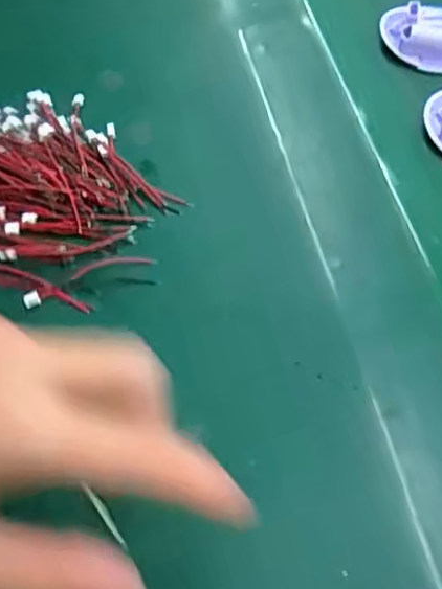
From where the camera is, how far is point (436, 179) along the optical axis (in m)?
0.373

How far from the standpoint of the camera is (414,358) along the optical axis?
328 mm

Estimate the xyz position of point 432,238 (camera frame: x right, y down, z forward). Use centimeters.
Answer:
(11.2, -3.0, 35.3)

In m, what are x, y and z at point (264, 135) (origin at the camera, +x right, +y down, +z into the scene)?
(0.025, -0.094, 0.387)

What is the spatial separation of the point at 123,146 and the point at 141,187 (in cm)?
3.8

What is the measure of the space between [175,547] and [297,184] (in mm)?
192

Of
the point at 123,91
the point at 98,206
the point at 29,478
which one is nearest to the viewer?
the point at 29,478

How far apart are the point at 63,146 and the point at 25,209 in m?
0.043

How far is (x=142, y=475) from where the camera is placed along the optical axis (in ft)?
0.688

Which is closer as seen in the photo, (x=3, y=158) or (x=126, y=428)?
(x=126, y=428)

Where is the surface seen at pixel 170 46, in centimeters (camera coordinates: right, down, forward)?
(-3.4, -16.5, 43.2)

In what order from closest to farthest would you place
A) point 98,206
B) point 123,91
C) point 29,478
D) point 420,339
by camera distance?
point 29,478 → point 420,339 → point 98,206 → point 123,91

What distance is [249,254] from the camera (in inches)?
13.77

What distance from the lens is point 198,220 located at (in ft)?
1.196

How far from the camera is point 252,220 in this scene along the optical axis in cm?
35.9

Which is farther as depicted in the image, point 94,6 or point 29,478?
point 94,6

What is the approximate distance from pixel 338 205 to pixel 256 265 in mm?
56

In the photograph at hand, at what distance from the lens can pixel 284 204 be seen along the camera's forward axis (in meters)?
0.359

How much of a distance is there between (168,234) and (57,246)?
0.059 m

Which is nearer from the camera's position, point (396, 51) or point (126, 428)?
point (126, 428)

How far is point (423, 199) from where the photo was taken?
36.7 centimetres

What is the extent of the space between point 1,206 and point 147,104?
0.110 meters

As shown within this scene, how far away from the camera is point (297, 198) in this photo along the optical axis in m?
0.362
